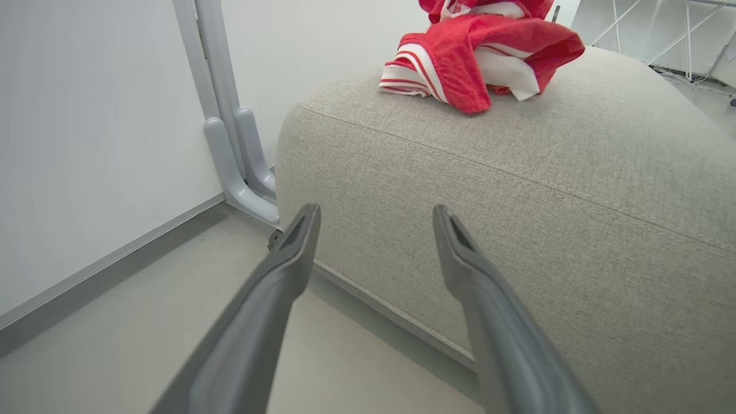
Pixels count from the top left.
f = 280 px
- Between point [237, 206] and point [312, 131], which is further from where the shot was taken?
- point [237, 206]
- Say which is more distant from the camera: point [560, 236] or point [271, 152].
- point [271, 152]
- Let me know whether point [200, 259] is farther from the camera than 0.2 metres.
- yes
- how far between point [560, 236] and point [271, 152]
- 0.604 metres
